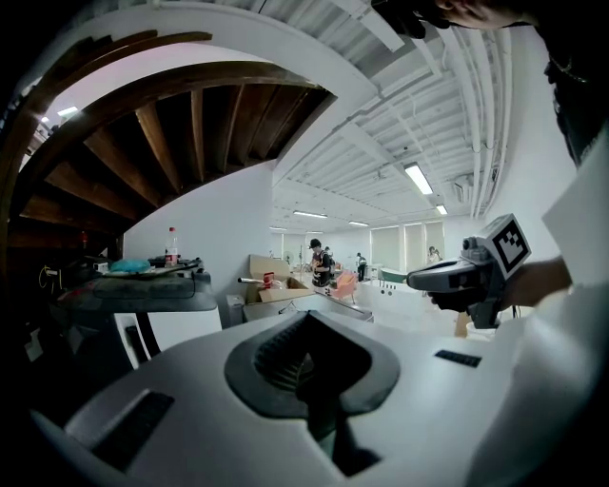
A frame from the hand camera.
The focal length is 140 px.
### So how far is the spot at (266, 236) from the spot at (390, 318)? (Unit: m)
3.22

### So how far is the spot at (377, 204) from the spot at (393, 197)? (Unit: m)
0.67

### So how far is the spot at (370, 168) from the spot at (409, 298)? (Unit: m)
2.96

### depth from camera for the spot at (377, 204)
(Unit: m)
4.15

### How far from the camera would you say the spot at (390, 318) is? (Unit: m)
2.81

### Depth ordering question: the spot at (266, 236) in front of the spot at (409, 298) relative to the camera? (Y/N)
Y

